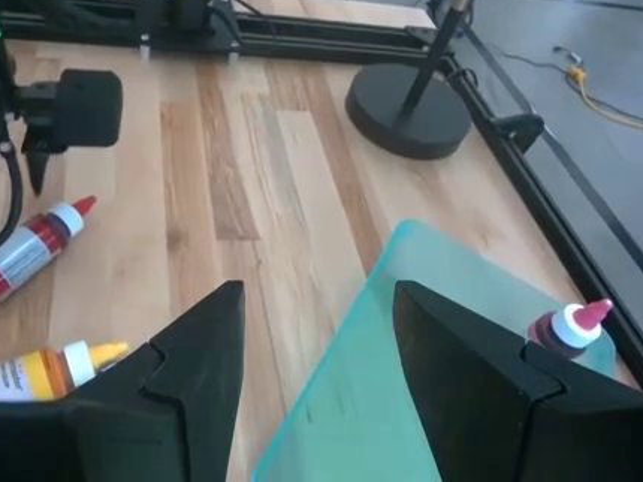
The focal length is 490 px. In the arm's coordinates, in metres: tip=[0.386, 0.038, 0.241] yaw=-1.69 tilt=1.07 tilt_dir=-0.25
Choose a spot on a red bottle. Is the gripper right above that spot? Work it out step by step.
Red bottle: at (18, 261)
Going straight down, the gripper lands: below the image
Gap right in the image: about -0.146 m
Gap up in the image: about 0.142 m
Image right, in the arm's axes = (cos(yaw), sin(yaw)) = (cos(-1.69), sin(-1.69)) = (-0.119, -0.993)
Image up, in the arm's axes = (-sin(yaw), cos(yaw)) = (0.993, -0.119)
Move = gap right * image right + gap up * image up = -0.146 * (-0.119, -0.993) + 0.142 * (0.993, -0.119) = (0.158, 0.128) m
Goal = tip + move = (0.386, 0.038) + (0.158, 0.128) = (0.544, 0.166) m
Length of the move = sqrt(0.158^2 + 0.128^2) = 0.203 m
Lined up (within 0.02 m)? 0.203 >= 0.02, so no
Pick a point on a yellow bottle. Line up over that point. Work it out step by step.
Yellow bottle: at (18, 374)
Going straight down, the gripper lands: below the image
Gap right in the image: about -0.119 m
Gap up in the image: about 0.058 m
Image right, in the arm's axes = (cos(yaw), sin(yaw)) = (cos(-1.69), sin(-1.69)) = (-0.119, -0.993)
Image up, in the arm's axes = (-sin(yaw), cos(yaw)) = (0.993, -0.119)
Move = gap right * image right + gap up * image up = -0.119 * (-0.119, -0.993) + 0.058 * (0.993, -0.119) = (0.072, 0.111) m
Goal = tip + move = (0.386, 0.038) + (0.072, 0.111) = (0.458, 0.149) m
Length of the move = sqrt(0.072^2 + 0.111^2) = 0.132 m
Lined up before the move (within 0.02 m)? 0.132 >= 0.02, so no
